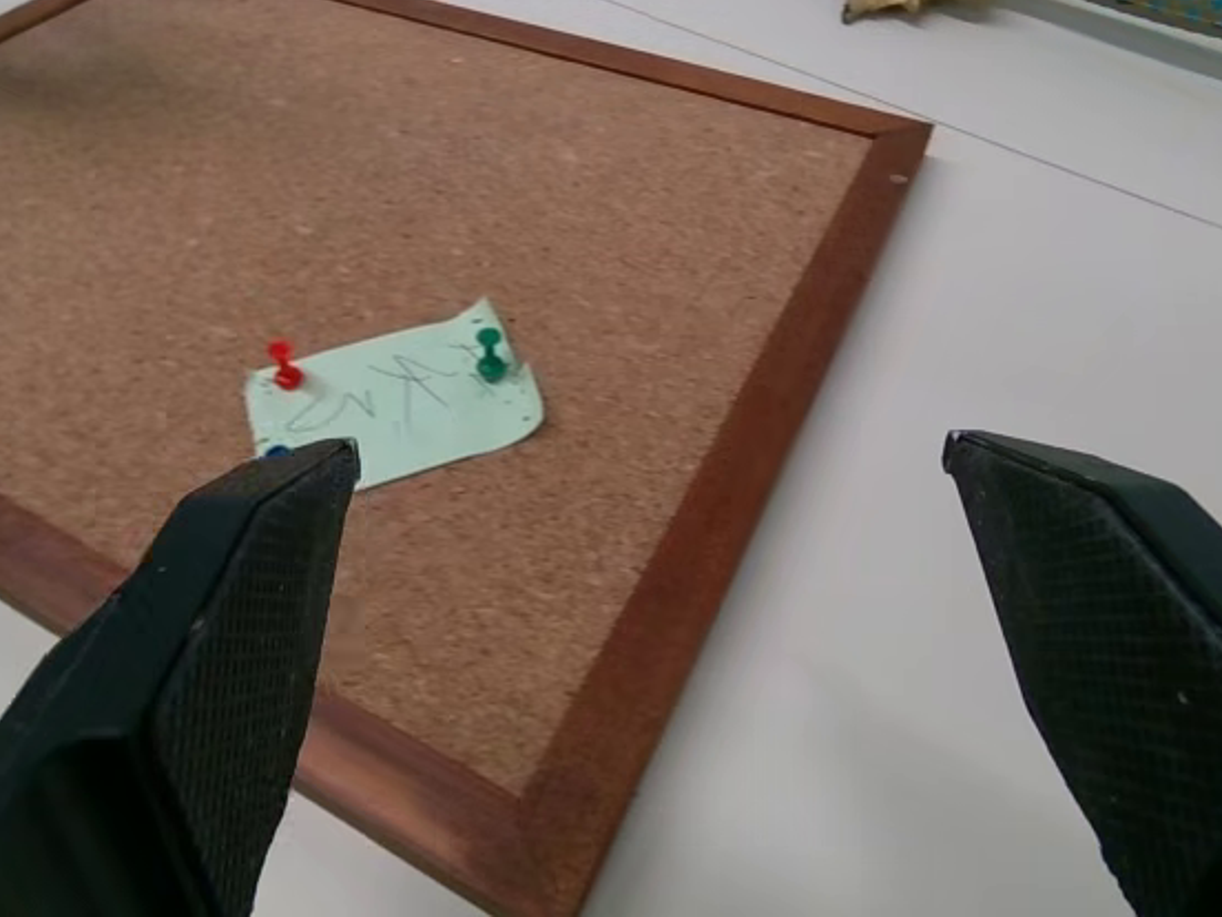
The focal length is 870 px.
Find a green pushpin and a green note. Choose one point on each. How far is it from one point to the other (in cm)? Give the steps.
Green pushpin: pixel (492, 368), depth: about 24.0 cm
Green note: pixel (417, 406), depth: about 23.6 cm
Offset across the image: about 2.3 cm
Depth offset = 24.0 - 23.6 = 0.4 cm
Straight-line distance = sqrt(offset across the image^2 + depth offset^2) = sqrt(2.3^2 + 0.4^2) = 2.3 cm
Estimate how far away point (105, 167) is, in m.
0.316
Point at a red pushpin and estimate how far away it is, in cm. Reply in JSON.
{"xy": [291, 375], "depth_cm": 24.1}
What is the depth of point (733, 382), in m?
0.239
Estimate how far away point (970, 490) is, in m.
0.101
